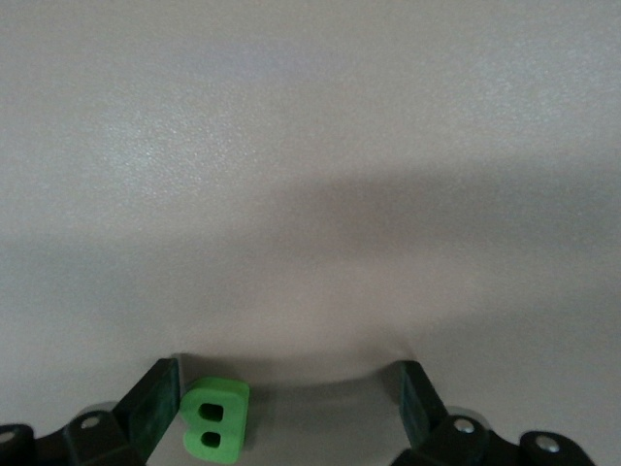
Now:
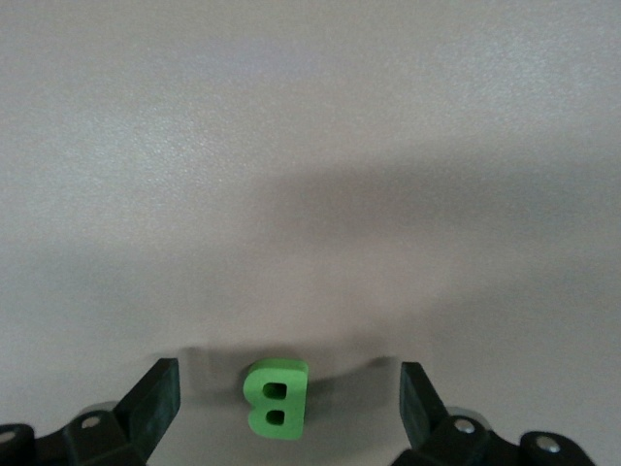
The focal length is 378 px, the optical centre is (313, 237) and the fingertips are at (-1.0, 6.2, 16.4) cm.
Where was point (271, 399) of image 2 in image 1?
[207, 420]
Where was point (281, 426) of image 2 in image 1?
[217, 449]
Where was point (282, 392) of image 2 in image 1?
[219, 414]
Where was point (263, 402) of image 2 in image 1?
[198, 423]
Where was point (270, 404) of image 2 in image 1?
[205, 425]
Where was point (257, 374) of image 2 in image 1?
[193, 394]
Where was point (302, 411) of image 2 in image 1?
[240, 434]
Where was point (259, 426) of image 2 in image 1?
[194, 447]
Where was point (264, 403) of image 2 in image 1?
[199, 424]
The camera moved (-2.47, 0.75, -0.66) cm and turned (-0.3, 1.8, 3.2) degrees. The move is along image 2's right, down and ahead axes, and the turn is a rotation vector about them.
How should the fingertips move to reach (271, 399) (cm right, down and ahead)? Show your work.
Same point in image 1: (207, 420)
Lens distortion: small
Corrected for the turn = (207, 420) rotated by (0.3, -1.8, -3.2) degrees = (205, 425)
Shift in x = 205 - 271 = -66 px
Pixels from centre = 205 - 313 = -108 px
Depth = (focal length × move right - pixels from centre × move ahead) / shift = (378 × (-2.47) - (-108) × (-0.66)) / (-66) = (-933.66 - 71.28) / (-66) = -1004.94 / (-66) = 15.2 cm
Right of the camera = (x - centre x) × depth / focal length = (271 - 313) × 15.2 / 378 = -1.7 cm
Down from the camera = (y - centre y) × depth / focal length = (399 - 237) × 15.2 / 378 = 6.5 cm
From the fingertips = (right, down, depth) - fingertips = (-1.7, 6.5, 15.2) - (-1.0, 6.2, 16.4) = (-0.7, 0.3, -1.2) cm
Is that point where the fingertips would close? yes
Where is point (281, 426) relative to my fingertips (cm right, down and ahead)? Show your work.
Same point in image 1: (217, 449)
Lens distortion: small
Corrected for the turn = (217, 449) rotated by (0.3, -1.8, -3.2) degrees = (217, 453)
Shift in x = 217 - 281 = -64 px
Pixels from centre = 217 - 313 = -96 px
Depth = (focal length × move right - pixels from centre × move ahead) / shift = (378 × (-2.47) - (-96) × (-0.66)) / (-64) = (-933.66 - 63.36) / (-64) = -997.02 / (-64) = 15.6 cm
Right of the camera = (x - centre x) × depth / focal length = (281 - 313) × 15.6 / 378 = -1.3 cm
Down from the camera = (y - centre y) × depth / focal length = (426 - 237) × 15.6 / 378 = 7.8 cm
From the fingertips = (right, down, depth) - fingertips = (-1.3, 7.8, 15.6) - (-1.0, 6.2, 16.4) = (-0.3, 1.6, -0.8) cm
Is that point where the fingertips would close? maybe
